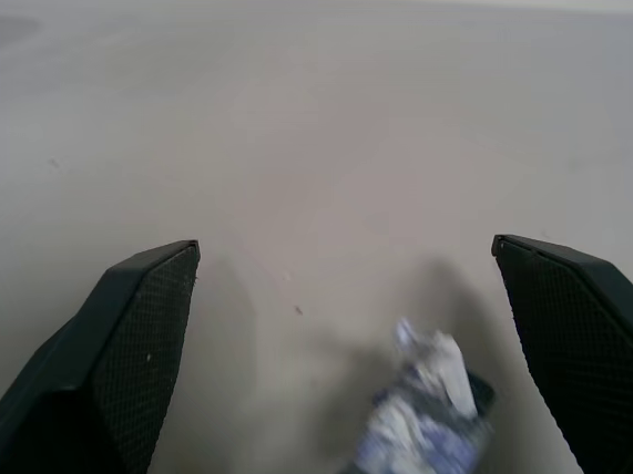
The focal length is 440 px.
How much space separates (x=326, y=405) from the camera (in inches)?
3.52

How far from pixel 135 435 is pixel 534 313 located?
7.3 centimetres

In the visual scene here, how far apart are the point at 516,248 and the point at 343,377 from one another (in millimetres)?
46

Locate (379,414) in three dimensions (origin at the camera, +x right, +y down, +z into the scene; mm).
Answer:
(11, 31, 76)

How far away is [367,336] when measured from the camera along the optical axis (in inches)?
3.95

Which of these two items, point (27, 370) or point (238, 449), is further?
point (238, 449)

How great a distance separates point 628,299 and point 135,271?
0.08m

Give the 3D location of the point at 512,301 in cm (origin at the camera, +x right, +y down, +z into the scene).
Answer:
(4.1, 1.4, 9.2)

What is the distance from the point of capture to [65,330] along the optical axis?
0.06 meters

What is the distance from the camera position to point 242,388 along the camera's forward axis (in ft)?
0.30

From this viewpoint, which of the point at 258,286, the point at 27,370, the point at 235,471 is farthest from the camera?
the point at 258,286

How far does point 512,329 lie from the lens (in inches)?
3.97

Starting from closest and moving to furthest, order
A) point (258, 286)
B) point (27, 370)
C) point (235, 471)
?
1. point (27, 370)
2. point (235, 471)
3. point (258, 286)

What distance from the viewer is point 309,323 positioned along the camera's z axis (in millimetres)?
102

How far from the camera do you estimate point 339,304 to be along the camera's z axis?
105 mm

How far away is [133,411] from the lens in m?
0.07

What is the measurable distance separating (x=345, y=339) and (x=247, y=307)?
0.079 ft

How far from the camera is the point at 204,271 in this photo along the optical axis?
0.355ft

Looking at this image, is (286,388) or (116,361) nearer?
(116,361)

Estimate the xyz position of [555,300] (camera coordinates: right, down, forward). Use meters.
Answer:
(0.042, 0.011, 0.077)

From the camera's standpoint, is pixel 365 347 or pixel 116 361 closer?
pixel 116 361
